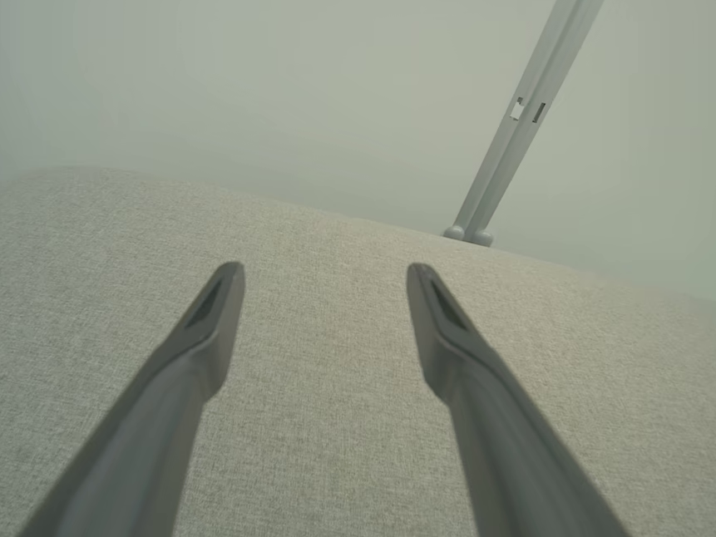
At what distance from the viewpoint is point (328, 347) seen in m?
0.287

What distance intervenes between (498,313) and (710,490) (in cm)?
18.0

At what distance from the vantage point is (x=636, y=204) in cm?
79.1

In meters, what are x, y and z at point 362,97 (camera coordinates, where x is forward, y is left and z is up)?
(0.663, -0.007, 0.282)

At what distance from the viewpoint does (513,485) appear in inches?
2.60

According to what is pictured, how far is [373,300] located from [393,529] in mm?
169

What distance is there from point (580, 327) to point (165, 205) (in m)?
0.409

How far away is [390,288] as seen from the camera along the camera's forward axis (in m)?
0.362

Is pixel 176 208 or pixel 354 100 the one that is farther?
pixel 354 100

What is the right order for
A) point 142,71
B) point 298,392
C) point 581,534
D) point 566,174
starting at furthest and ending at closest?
point 566,174 → point 142,71 → point 298,392 → point 581,534

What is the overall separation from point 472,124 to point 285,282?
52.0 cm

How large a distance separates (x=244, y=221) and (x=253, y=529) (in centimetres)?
27.1

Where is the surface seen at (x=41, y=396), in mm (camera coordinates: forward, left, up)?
(202, 172, -71)

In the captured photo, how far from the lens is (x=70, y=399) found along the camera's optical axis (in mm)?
206

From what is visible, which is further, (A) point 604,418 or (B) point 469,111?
(B) point 469,111

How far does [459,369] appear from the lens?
0.085 m

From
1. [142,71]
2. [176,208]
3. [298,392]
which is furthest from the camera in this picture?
[142,71]

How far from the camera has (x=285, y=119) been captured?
0.673m

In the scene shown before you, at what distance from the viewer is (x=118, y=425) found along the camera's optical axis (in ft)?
0.206

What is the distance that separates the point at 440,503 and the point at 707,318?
462 millimetres

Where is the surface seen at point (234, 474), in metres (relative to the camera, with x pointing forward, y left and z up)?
(0.205, 0.063, -0.106)

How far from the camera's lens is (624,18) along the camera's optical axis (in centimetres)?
60.7

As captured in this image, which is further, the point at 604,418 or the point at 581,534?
the point at 604,418
